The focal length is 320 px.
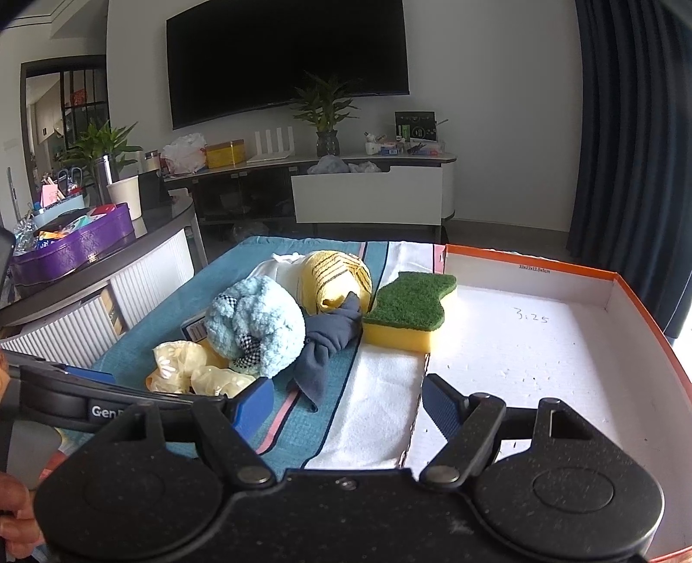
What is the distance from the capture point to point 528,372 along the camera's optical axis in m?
0.231

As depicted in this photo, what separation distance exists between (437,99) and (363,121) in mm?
382

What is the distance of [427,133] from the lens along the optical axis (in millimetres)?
1312

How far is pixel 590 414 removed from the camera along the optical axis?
183 mm

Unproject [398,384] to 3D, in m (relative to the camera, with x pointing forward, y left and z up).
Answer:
(0.243, -0.039, -0.061)

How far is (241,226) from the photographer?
1609mm

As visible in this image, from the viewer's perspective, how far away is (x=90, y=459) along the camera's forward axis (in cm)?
4.8

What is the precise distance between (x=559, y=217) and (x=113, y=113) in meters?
3.041

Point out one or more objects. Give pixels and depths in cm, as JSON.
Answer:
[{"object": "yellow striped sock", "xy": [335, 279], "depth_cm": 31.4}, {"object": "dark blue cloth", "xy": [329, 347], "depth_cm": 25.8}, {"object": "orange-rimmed white box", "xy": [541, 347], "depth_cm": 25.5}, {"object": "green-and-yellow sponge", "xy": [409, 308], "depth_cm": 27.8}, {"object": "TV console", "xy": [368, 191], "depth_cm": 117.1}]

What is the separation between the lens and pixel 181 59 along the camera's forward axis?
1.292m

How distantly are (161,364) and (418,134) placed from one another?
1472mm

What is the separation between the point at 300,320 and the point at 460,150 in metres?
1.507

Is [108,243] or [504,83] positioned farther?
[504,83]

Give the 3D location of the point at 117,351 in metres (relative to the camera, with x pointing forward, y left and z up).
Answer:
(0.297, 0.261, -0.053)

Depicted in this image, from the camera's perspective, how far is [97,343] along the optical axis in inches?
18.12

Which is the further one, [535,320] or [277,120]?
[277,120]

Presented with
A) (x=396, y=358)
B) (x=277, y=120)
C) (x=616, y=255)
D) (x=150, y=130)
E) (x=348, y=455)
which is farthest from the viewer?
(x=150, y=130)

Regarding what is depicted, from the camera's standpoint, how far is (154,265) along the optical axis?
0.618 metres
